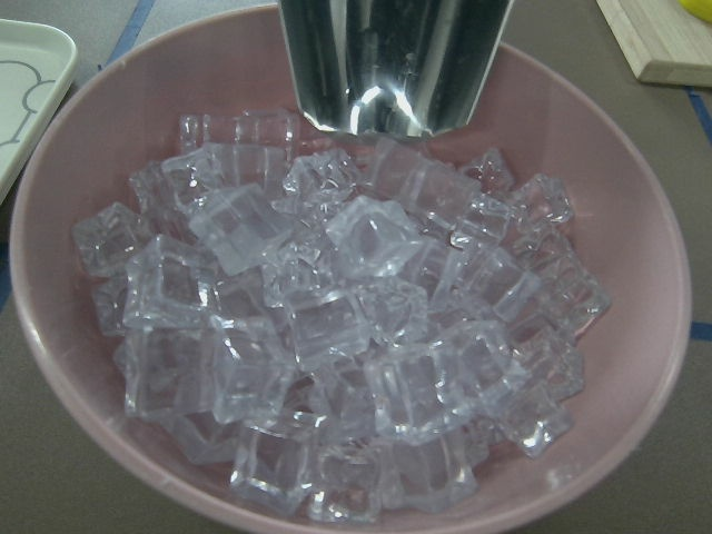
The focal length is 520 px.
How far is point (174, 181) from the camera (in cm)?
18.7
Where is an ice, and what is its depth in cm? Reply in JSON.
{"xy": [107, 238], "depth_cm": 16.6}
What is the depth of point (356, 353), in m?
0.167
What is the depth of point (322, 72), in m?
0.193
